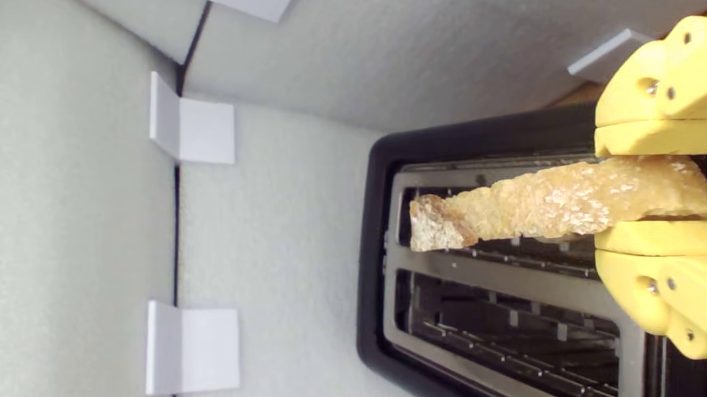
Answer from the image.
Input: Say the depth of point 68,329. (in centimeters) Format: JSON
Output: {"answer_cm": 35.1}
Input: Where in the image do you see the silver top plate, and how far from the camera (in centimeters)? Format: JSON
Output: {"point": [509, 279], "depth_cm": 34.5}
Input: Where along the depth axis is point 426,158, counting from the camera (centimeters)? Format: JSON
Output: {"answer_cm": 44.4}
